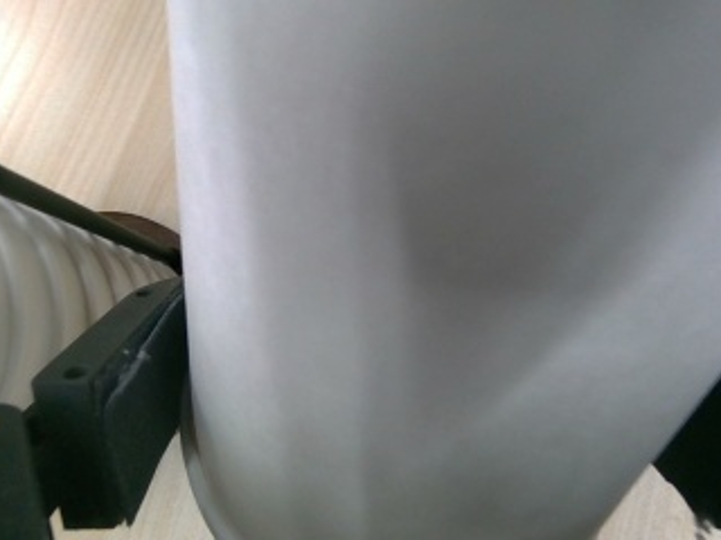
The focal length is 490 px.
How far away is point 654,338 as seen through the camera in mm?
53

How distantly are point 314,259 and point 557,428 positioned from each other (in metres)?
0.035

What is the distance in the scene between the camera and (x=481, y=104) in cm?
4.1

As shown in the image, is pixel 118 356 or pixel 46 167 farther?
pixel 46 167

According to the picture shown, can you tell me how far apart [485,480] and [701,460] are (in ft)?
0.104

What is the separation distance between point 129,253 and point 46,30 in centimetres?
15.3

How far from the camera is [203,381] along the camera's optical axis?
6.7 cm

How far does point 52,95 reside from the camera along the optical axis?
23.3cm

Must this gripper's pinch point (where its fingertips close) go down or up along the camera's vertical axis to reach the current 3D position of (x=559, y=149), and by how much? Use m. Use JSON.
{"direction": "up", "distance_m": 0.017}

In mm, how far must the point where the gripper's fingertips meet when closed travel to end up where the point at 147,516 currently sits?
164

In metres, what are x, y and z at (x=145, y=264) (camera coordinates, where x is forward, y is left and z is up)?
(0.179, 0.081, 0.002)

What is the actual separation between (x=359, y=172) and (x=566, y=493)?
2.04 inches

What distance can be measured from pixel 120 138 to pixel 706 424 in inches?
9.57

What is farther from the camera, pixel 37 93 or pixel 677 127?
pixel 37 93

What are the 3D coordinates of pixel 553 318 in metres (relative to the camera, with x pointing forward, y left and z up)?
(0.050, -0.019, -0.005)

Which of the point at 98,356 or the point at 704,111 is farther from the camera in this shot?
the point at 98,356

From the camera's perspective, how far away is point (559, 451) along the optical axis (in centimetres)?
6.0

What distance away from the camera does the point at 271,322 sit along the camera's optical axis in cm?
5.4

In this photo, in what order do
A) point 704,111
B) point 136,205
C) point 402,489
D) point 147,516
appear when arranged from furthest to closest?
1. point 136,205
2. point 147,516
3. point 402,489
4. point 704,111

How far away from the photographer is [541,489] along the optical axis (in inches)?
2.51

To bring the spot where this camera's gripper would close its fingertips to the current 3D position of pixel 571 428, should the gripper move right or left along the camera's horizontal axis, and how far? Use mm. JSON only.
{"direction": "right", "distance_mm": 19}

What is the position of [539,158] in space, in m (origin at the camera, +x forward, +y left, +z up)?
(0.042, -0.015, 0.010)

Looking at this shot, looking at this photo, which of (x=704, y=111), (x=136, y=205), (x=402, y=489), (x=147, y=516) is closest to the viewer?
(x=704, y=111)

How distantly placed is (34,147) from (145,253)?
10.6 centimetres

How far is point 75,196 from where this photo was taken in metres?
0.224

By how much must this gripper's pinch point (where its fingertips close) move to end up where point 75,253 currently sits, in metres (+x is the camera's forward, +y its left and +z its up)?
(0.024, 0.089, 0.011)

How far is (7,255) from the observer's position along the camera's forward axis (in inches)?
4.29
